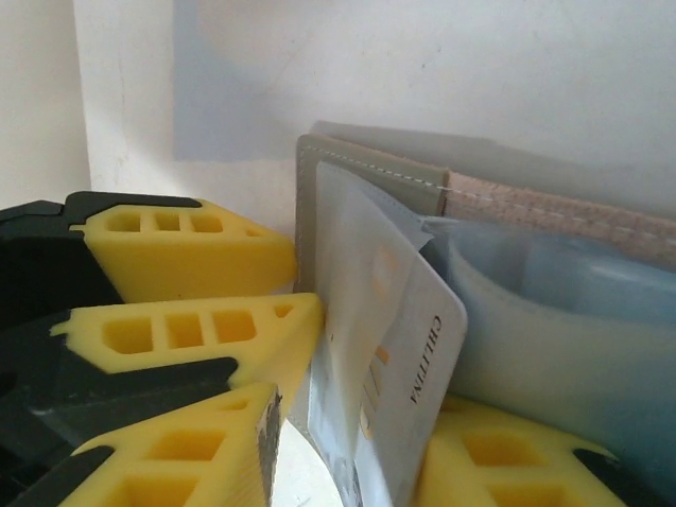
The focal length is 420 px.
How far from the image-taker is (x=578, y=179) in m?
0.07

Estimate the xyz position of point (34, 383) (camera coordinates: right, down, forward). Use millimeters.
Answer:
(-58, 25, 79)

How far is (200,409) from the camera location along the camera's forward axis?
0.249 ft

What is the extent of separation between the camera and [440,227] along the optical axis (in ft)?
0.27

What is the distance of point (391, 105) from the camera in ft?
0.32

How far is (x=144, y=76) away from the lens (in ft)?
0.86

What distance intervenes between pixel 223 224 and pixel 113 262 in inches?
1.34

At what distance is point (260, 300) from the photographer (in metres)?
0.11

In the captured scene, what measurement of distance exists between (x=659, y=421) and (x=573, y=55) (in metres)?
0.06

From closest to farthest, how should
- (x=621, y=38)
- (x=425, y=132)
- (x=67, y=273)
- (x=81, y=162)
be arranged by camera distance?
(x=621, y=38) → (x=425, y=132) → (x=67, y=273) → (x=81, y=162)

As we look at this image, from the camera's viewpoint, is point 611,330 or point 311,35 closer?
point 611,330

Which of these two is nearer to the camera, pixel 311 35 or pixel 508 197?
pixel 508 197

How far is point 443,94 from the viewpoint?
0.09 meters

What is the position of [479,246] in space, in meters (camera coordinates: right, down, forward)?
(0.026, -0.001, 0.076)

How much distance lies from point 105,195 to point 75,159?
0.50m

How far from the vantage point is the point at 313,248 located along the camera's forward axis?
12.6 cm

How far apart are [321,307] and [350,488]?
4.7 cm

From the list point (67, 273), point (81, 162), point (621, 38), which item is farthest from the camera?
point (81, 162)

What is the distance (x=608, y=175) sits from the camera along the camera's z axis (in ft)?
0.21

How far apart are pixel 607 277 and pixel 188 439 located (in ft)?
0.24

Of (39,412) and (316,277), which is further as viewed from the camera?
(316,277)

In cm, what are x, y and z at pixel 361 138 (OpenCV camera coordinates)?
(0.6, -3.0, 10.8)
